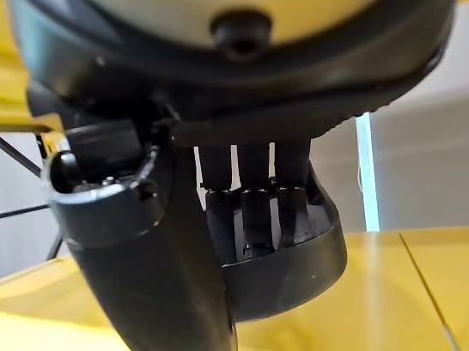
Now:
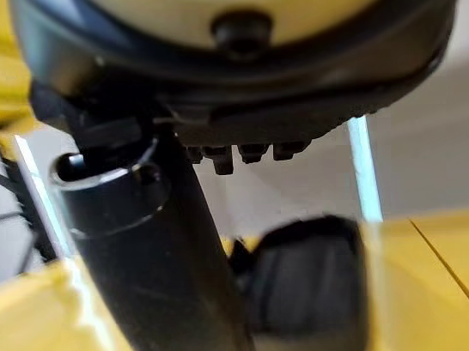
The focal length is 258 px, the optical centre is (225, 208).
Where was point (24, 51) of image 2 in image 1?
on the gripper
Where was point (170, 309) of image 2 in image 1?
on the gripper
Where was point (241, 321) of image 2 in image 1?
on the gripper
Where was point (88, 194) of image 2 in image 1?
on the gripper
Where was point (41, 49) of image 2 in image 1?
on the gripper
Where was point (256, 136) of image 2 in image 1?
on the gripper
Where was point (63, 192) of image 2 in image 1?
on the gripper
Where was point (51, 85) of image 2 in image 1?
on the gripper
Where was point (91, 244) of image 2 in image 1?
on the gripper
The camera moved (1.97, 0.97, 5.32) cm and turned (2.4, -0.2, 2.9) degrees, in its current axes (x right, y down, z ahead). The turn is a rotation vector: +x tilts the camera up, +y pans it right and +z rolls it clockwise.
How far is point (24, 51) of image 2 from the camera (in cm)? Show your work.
Match in image 1: it moves with the camera, so can't triangulate
Estimated depth ≈ 5.0 cm
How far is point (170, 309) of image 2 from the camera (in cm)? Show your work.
Match in image 1: it moves with the camera, so can't triangulate
Estimated depth ≈ 7.2 cm
